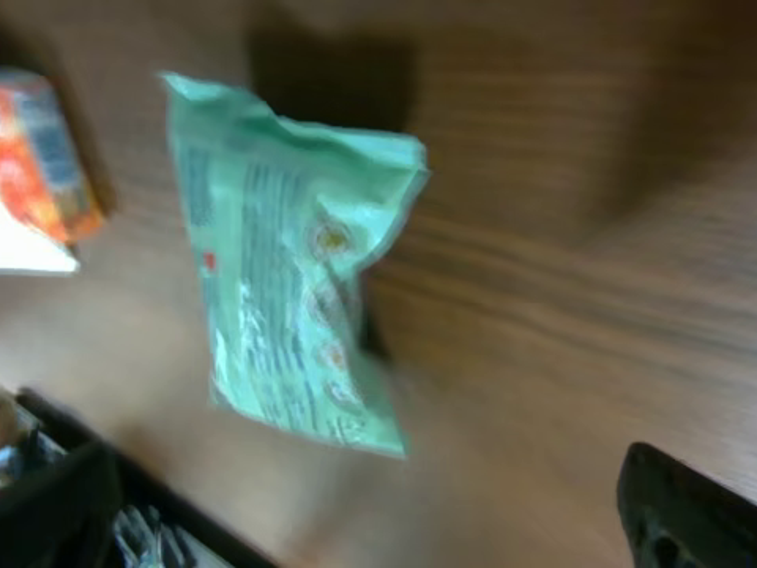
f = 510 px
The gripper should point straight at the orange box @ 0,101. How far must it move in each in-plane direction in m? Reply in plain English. About 0.155 m left and 0.052 m up.
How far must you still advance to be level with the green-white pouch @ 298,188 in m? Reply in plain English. 0.047 m along the approach axis.
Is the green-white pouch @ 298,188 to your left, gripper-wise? Yes.
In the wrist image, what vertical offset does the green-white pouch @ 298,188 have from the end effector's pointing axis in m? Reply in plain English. 0.041 m up in the wrist view.
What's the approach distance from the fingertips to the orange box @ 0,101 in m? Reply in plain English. 0.155 m in the pointing direction.
